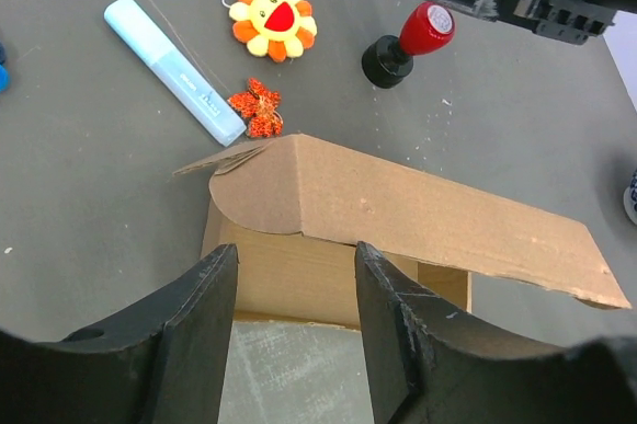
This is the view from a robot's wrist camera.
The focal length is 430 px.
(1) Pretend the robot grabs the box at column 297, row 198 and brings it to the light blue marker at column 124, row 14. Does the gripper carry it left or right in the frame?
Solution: left
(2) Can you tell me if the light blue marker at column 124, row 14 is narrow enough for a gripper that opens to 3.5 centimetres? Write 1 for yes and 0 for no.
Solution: 1
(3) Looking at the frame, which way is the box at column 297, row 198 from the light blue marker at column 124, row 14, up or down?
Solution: down
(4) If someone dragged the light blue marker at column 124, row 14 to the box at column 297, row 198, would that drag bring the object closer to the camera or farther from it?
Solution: closer
